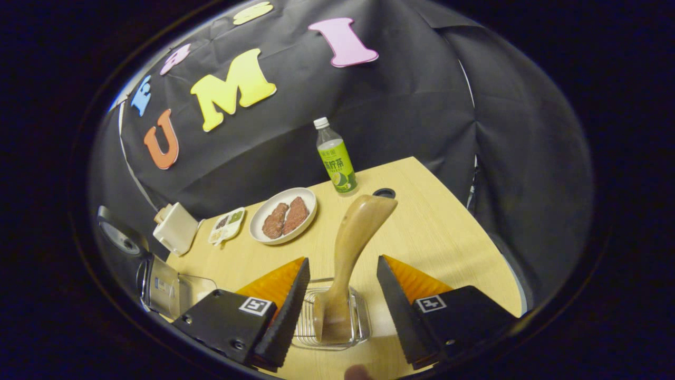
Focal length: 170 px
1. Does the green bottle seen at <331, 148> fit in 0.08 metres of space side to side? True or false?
True
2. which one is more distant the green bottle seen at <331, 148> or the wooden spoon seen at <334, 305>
The green bottle is further away.
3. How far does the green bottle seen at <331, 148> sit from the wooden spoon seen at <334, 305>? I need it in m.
That's roughly 0.315 metres.
